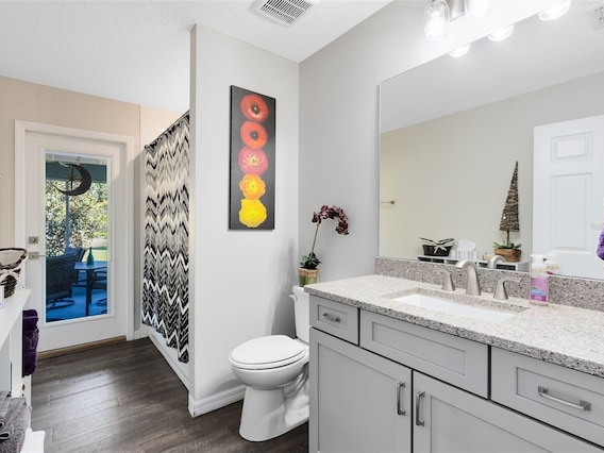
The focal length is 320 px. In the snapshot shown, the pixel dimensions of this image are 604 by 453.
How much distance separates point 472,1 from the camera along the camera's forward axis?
147cm

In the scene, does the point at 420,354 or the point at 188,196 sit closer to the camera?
the point at 420,354

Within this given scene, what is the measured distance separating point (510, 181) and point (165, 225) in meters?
2.46

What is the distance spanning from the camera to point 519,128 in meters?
1.39

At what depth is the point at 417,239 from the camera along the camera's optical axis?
1.75m

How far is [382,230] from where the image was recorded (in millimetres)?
1895

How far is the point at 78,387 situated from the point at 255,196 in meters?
1.92

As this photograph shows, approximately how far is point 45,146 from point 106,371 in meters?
2.09

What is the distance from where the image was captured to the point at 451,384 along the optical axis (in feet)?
3.38

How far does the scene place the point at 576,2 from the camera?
1.26 meters

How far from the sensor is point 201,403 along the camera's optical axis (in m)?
1.98

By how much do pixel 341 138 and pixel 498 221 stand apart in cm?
107

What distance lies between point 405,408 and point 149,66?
2799 millimetres

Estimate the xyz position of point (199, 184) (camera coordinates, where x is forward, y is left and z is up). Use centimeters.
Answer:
(198, 65, 27)

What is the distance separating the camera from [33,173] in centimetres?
278

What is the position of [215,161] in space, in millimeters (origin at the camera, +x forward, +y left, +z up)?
(2045, 567, 426)

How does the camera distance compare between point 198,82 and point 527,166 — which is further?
point 198,82

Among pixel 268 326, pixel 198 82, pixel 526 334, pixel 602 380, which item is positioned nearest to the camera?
pixel 602 380

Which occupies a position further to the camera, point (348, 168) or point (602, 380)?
point (348, 168)

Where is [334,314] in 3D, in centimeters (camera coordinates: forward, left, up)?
(143, -14, -39)

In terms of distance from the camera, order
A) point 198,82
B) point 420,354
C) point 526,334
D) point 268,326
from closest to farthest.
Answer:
point 526,334 → point 420,354 → point 198,82 → point 268,326

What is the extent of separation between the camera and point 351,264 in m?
2.09

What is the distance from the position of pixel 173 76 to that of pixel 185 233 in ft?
4.53
